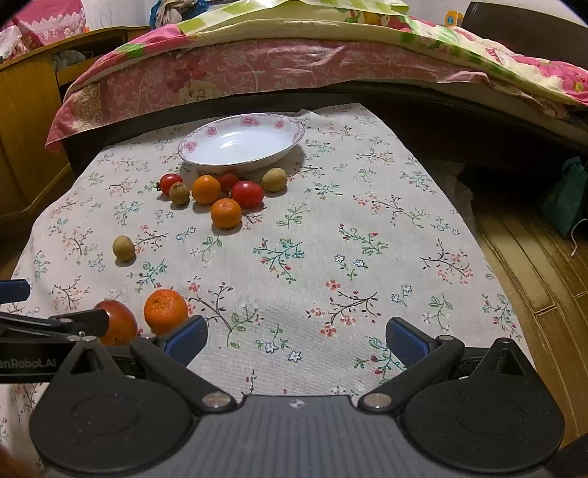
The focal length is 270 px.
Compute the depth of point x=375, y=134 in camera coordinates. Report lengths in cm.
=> 40.6
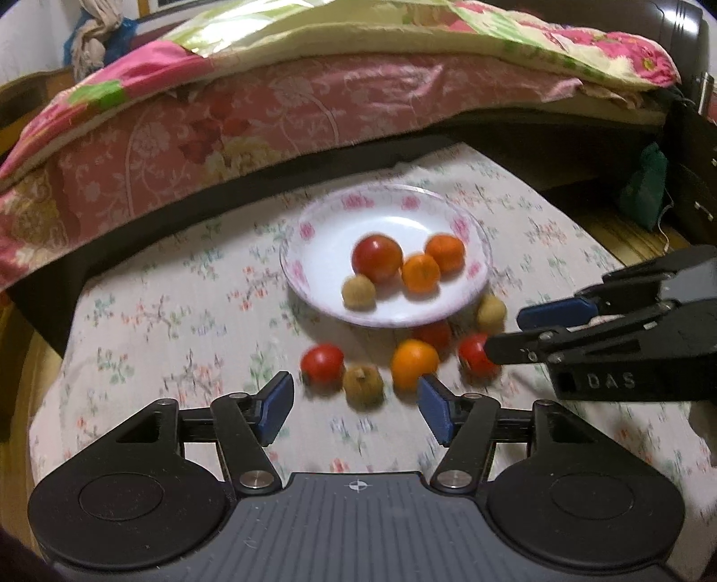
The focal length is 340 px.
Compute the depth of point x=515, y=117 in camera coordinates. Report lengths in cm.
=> 44.8
